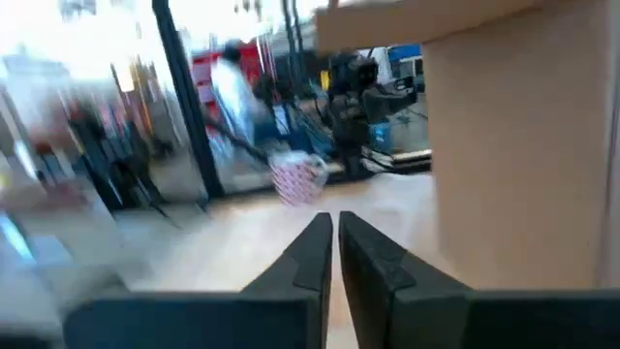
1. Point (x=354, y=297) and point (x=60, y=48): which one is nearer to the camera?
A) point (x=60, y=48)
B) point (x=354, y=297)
B
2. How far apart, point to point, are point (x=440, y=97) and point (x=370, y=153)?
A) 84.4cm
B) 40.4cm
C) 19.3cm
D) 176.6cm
B
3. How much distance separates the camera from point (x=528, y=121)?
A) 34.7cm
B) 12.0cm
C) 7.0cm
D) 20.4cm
D
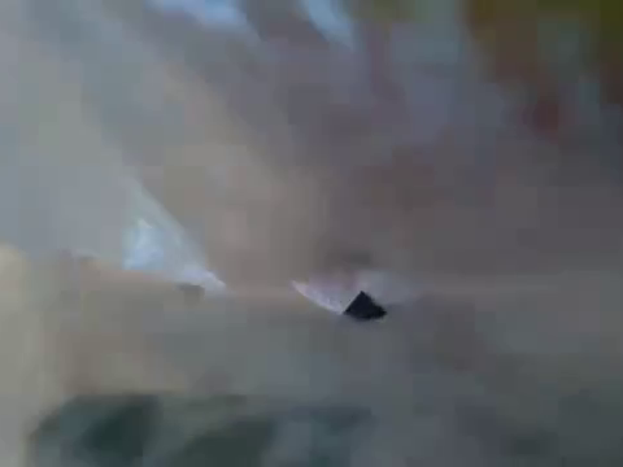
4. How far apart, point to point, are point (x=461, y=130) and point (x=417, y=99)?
1.4cm
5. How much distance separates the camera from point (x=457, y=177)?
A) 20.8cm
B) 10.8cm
B
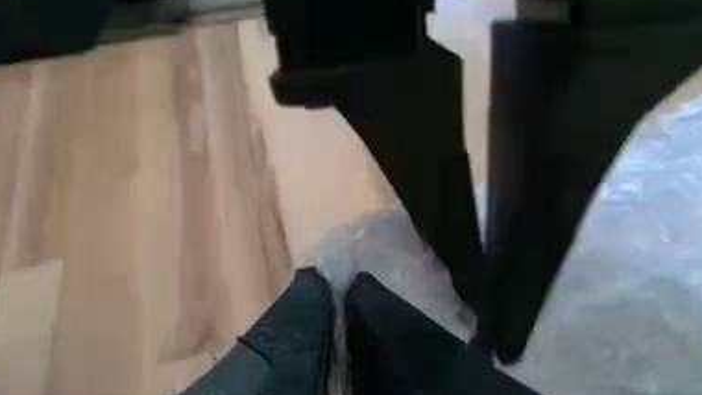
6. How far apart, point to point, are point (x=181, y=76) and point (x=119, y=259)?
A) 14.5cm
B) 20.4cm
A
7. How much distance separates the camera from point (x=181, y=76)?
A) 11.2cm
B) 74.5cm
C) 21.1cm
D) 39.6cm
D
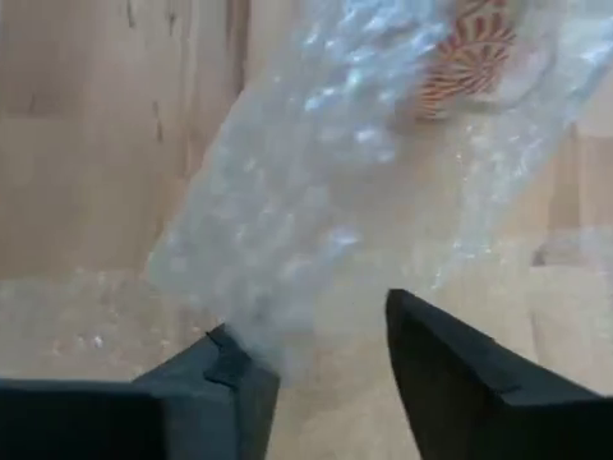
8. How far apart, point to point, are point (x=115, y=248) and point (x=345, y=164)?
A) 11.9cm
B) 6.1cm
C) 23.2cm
A
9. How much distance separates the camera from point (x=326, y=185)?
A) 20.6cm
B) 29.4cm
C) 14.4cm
A
